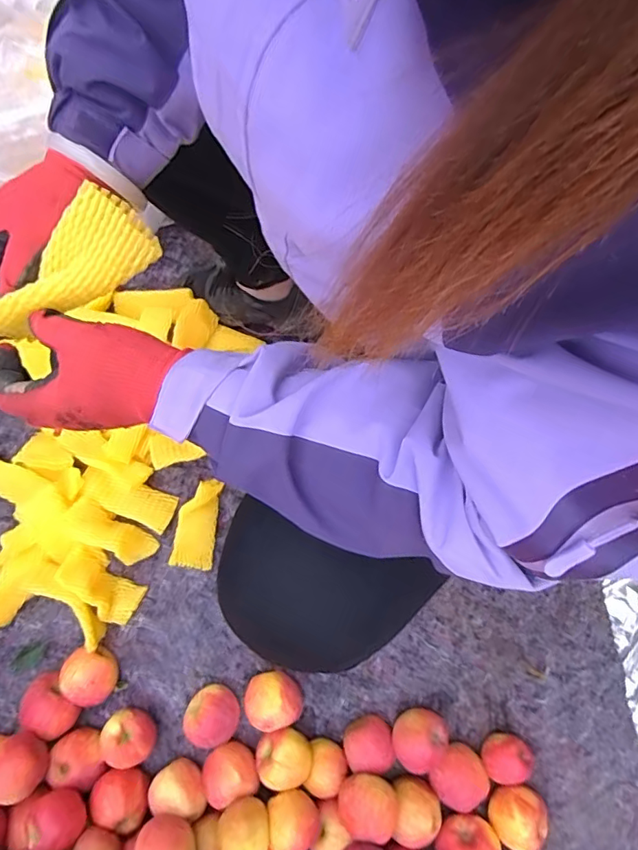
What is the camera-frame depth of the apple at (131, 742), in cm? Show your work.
Opposite edges: (128, 708), (128, 769)
Actual size across the view: about 8.7 cm
Apparent size = 769 - 708 = 61 px
Focal length: about 510 px
Distance = focal length * actual size / apparent size = 510 * 8.7 / 61 = 72.7 cm
